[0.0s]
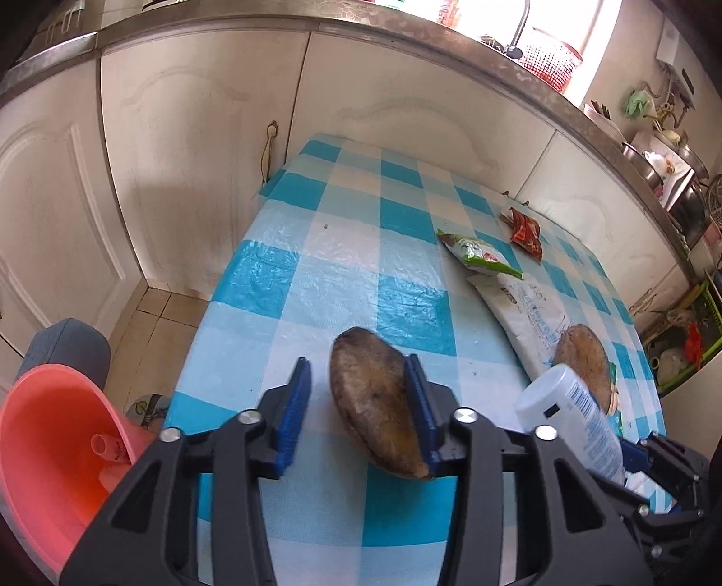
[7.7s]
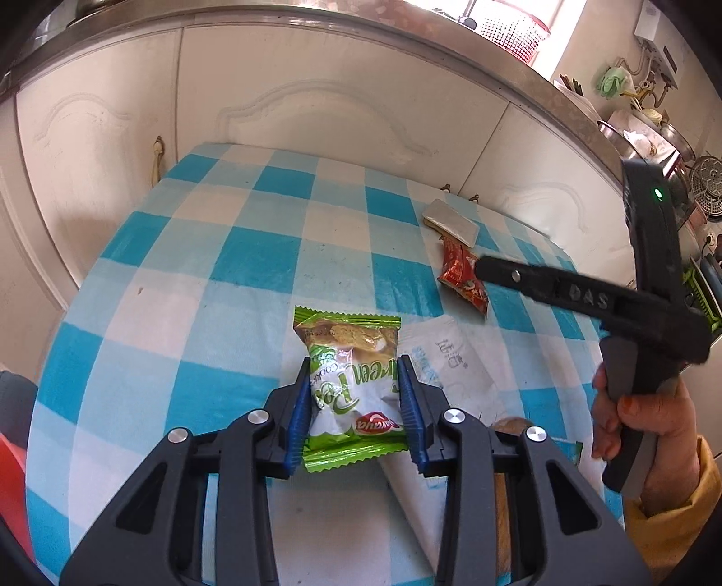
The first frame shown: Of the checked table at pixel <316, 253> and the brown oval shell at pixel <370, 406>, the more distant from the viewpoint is the checked table.
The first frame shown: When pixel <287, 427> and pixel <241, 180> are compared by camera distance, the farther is pixel <241, 180>.
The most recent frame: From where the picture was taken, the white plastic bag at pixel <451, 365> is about 15 cm away.
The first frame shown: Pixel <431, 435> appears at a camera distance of 7 cm.
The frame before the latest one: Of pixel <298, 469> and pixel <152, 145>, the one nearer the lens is pixel <298, 469>.
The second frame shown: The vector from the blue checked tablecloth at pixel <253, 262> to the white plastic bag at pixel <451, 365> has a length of 14 cm.
